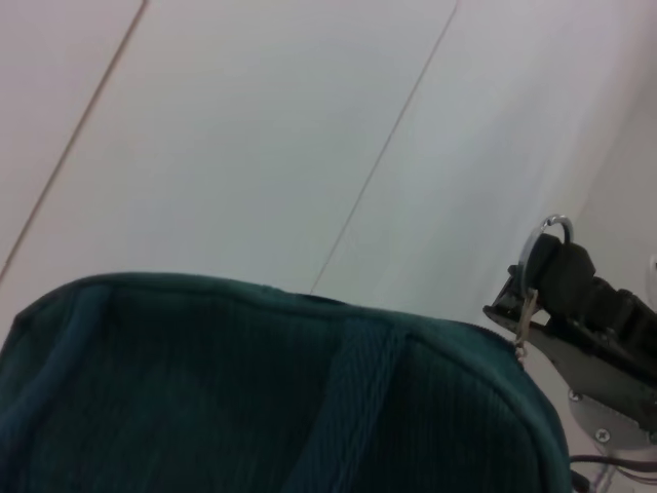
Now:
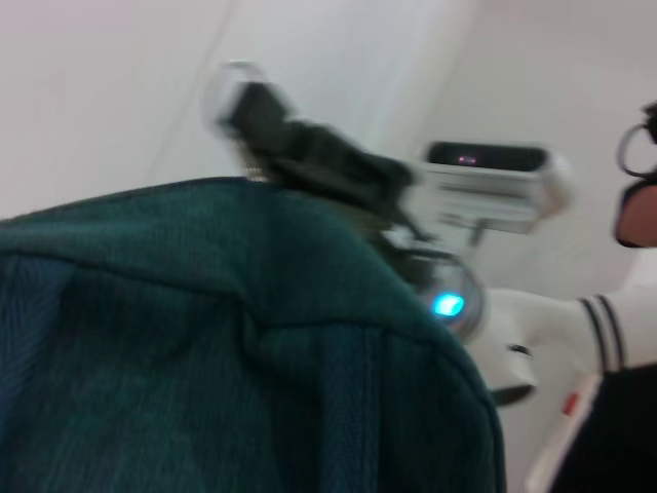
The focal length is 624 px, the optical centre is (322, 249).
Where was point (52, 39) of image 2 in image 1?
[261, 175]
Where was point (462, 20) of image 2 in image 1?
[627, 131]
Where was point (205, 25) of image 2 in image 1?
[384, 154]
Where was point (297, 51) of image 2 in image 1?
[463, 172]
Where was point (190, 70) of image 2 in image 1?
[368, 194]
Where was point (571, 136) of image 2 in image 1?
out of view
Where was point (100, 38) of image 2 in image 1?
[297, 172]
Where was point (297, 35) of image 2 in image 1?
[464, 157]
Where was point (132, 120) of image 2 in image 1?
[316, 240]
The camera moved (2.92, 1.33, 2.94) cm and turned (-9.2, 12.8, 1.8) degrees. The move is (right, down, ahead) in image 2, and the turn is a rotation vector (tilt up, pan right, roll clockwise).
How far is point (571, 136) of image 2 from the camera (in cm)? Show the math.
Same point in image 1: out of view, so can't triangulate
Depth ≈ 151.2 cm
